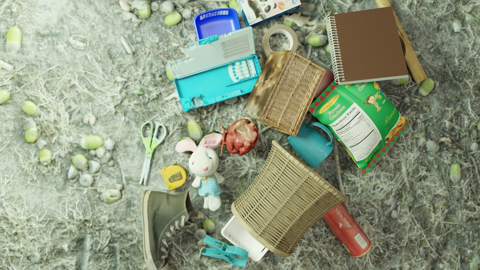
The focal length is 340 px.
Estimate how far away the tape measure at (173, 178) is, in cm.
90.7
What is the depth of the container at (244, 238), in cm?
91.6
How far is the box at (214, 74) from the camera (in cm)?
88.8
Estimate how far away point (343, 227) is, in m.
0.897
